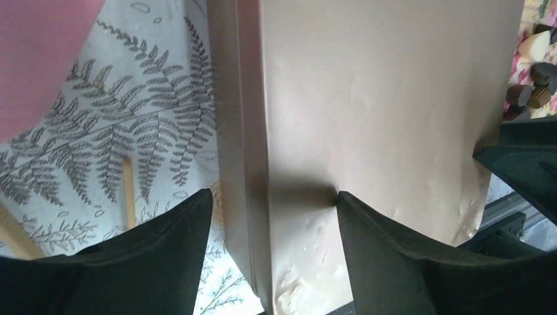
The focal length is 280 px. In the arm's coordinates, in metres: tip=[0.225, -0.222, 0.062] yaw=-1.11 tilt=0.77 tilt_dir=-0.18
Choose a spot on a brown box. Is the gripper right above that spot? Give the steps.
Brown box: pixel (360, 83)
Going straight down, the gripper lands at: (275, 196)
Gap right in the image ≈ 0.040 m
Gap up in the image ≈ 0.058 m
Image right, in the arm's axes = (cos(yaw), sin(yaw)) = (cos(-1.11), sin(-1.11)) = (0.445, -0.896)
Image up, in the arm's axes = (-sin(yaw), cos(yaw)) = (0.896, 0.445)
Move = gap right × image right + gap up × image up = 0.040 × (0.445, -0.896) + 0.058 × (0.896, 0.445) = (0.070, -0.010) m
Target = tip + move = (0.225, -0.222) + (0.070, -0.010) = (0.295, -0.232) m
Distance to move = √(0.070² + (-0.010)²) = 0.071 m
Lined up (within 0.02 m)? 0.071 ≥ 0.02, so no
